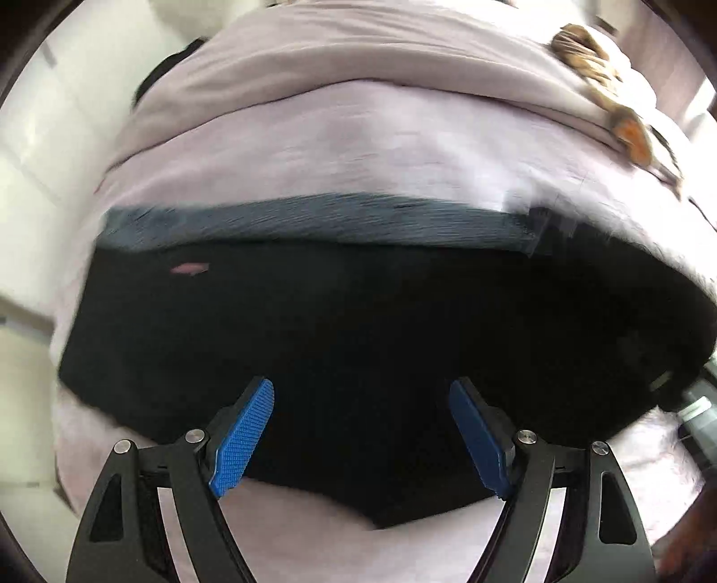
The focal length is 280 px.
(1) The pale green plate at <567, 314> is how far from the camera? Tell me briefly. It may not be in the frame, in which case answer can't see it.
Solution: can't see it
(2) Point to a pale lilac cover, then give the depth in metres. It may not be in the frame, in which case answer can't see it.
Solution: <359, 148>, 0.223 m
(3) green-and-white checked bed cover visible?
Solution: Nope
